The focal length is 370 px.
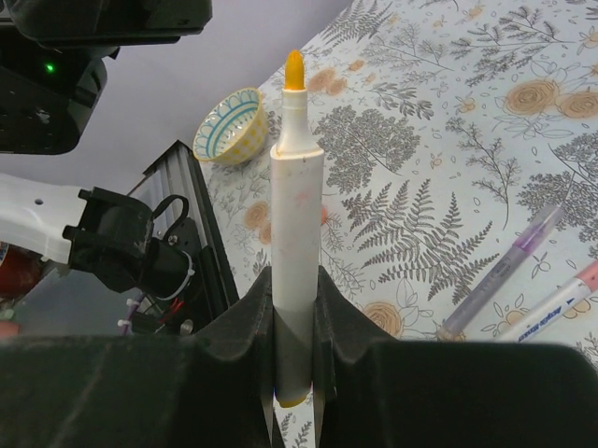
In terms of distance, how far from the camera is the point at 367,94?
17.38 inches

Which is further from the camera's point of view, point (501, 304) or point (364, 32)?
point (364, 32)

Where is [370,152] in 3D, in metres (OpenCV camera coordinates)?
(0.076, -0.081, 0.392)

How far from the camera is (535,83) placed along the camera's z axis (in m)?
0.319

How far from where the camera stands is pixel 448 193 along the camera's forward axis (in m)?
0.315

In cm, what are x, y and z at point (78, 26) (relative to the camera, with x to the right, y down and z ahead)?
(-6.4, -5.9, 10.5)

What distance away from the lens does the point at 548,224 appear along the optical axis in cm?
25.0

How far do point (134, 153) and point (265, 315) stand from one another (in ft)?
2.151

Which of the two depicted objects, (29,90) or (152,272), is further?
(152,272)

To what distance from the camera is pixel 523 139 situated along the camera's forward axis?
30.0 centimetres

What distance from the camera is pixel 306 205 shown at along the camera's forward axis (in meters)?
0.090

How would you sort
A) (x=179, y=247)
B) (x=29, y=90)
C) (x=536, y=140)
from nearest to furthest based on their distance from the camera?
(x=29, y=90) < (x=536, y=140) < (x=179, y=247)

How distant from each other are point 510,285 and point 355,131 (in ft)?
0.789

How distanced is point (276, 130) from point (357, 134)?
0.472 ft

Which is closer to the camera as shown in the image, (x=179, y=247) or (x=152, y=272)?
(x=152, y=272)

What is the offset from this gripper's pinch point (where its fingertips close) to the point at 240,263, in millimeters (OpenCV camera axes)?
(-66, 22, 273)

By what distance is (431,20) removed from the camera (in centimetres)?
44.4

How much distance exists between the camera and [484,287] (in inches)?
9.93

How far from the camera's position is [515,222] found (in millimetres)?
272

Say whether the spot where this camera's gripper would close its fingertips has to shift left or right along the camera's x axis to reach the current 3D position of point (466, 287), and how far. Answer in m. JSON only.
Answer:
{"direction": "right", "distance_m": 0.125}

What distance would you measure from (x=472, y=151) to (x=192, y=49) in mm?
466

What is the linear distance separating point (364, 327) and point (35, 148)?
0.820 ft

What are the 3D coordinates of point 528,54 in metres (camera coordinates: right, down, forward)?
(0.214, -0.162, 0.339)

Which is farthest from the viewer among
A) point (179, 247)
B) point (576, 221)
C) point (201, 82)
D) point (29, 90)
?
point (201, 82)

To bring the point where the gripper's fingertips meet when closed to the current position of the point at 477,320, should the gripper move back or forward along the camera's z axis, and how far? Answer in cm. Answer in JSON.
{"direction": "forward", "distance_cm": 10.5}

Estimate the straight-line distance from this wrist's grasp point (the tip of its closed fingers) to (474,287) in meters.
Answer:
0.176

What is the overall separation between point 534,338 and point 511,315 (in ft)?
0.062
